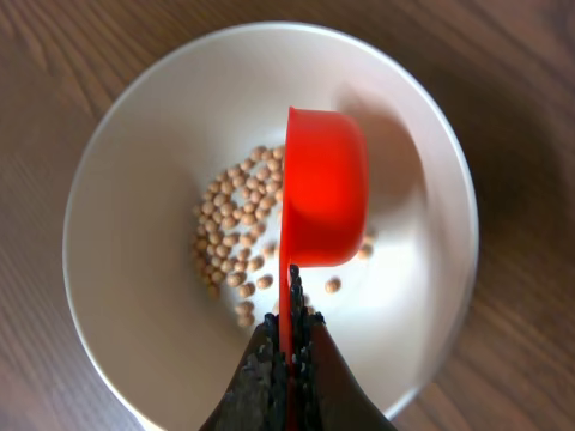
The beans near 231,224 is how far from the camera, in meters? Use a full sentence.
The depth of the beans near 231,224 is 0.210m.
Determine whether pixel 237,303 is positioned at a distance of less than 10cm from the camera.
no
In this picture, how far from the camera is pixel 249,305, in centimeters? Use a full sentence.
The camera is separated from pixel 249,305 by 20.5cm.
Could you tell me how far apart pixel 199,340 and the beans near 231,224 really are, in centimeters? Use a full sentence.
From pixel 199,340 to the beans near 231,224 it is 6.2cm.
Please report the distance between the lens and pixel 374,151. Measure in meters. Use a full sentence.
In camera coordinates, pixel 374,151 has a depth of 0.182m.
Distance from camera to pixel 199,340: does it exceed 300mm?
no
